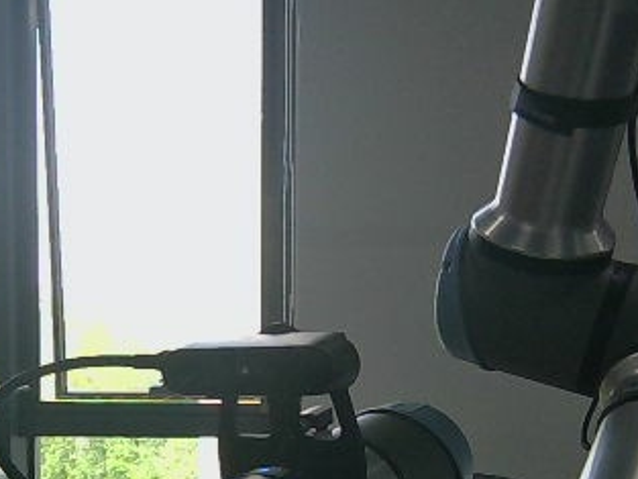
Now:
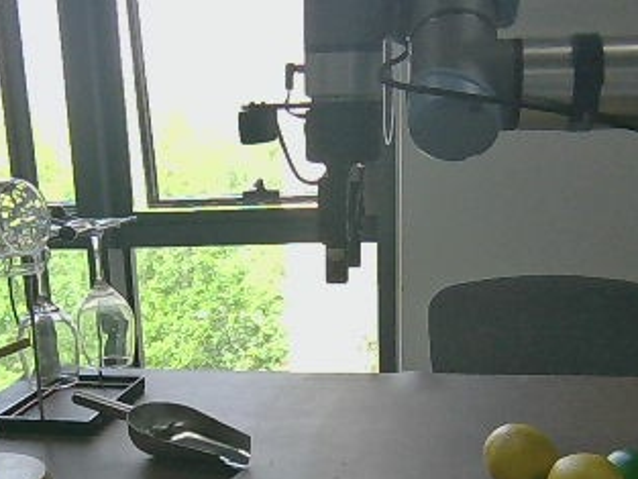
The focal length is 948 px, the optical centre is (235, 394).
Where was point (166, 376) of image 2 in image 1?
out of view
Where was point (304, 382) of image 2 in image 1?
out of view
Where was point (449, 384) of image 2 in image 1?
out of view
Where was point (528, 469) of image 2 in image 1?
out of view
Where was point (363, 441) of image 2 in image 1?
out of view
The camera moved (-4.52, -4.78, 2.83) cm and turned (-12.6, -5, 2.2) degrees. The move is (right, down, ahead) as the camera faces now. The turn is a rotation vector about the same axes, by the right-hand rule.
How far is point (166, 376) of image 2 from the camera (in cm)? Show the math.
Match in image 1: out of view, so can't triangulate
Depth by eye ≈ 140.6 cm
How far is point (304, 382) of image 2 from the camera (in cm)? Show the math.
Match in image 1: out of view, so can't triangulate
Depth by eye ≈ 133.2 cm
